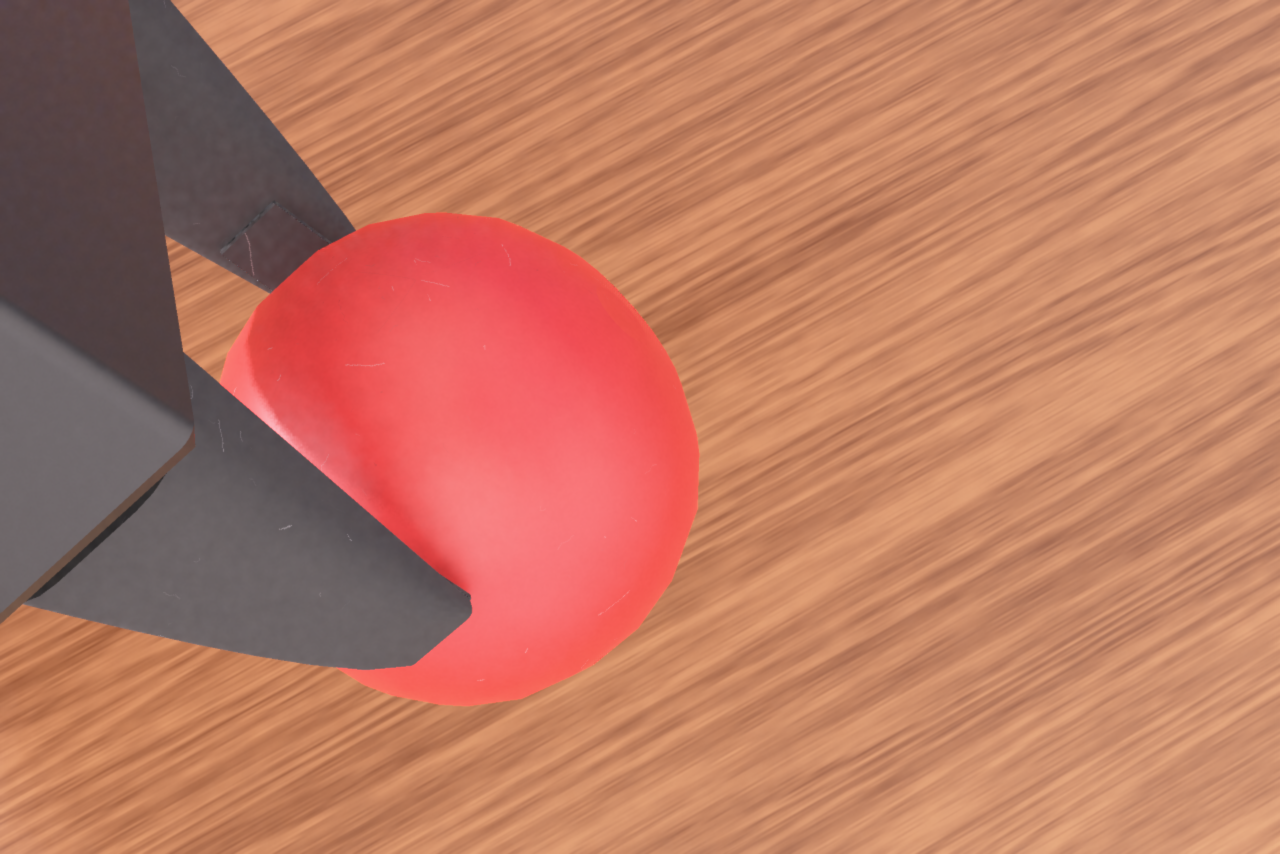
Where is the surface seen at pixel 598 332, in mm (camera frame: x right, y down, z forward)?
(-6, -14, 394)

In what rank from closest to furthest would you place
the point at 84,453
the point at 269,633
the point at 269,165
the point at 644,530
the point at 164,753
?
the point at 84,453
the point at 269,633
the point at 644,530
the point at 269,165
the point at 164,753

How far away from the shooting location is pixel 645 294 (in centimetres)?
133.3

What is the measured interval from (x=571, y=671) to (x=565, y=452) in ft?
0.130

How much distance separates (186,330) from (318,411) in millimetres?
969

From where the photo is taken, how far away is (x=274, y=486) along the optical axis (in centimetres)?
33.6

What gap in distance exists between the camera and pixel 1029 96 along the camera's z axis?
53.57 inches

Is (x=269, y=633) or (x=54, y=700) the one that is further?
(x=54, y=700)

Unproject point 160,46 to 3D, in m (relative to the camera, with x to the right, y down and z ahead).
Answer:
(-0.071, -0.057, 0.407)

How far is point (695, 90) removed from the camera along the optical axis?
1.367 m

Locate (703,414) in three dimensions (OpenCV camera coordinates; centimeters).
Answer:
(3.0, -0.6, 131.2)

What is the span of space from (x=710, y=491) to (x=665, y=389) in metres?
0.898

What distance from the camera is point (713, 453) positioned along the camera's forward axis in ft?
4.282

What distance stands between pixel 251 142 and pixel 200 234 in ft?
0.056

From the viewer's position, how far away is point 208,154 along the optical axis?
416mm

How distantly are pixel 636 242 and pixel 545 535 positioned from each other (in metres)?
0.966

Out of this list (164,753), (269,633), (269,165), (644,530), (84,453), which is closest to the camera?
(84,453)

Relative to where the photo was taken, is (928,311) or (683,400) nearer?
(683,400)

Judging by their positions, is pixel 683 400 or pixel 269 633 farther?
pixel 683 400

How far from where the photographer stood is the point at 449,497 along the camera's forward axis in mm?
378

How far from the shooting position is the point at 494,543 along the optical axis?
38.0 cm

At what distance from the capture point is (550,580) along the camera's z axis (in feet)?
1.263

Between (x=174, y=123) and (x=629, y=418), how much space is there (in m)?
0.084
